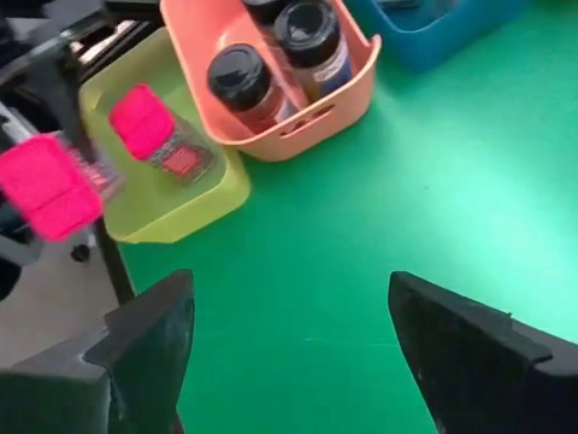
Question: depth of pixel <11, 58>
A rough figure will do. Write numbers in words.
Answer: Twenty-five centimetres

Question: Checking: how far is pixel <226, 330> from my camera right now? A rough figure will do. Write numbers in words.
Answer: Thirty-five centimetres

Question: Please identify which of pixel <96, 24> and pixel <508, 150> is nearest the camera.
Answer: Pixel <96, 24>

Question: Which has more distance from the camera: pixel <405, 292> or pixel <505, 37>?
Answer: Pixel <505, 37>

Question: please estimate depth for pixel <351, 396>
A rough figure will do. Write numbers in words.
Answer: Thirty centimetres

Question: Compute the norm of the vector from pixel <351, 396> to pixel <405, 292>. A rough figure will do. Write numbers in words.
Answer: Twenty-four centimetres

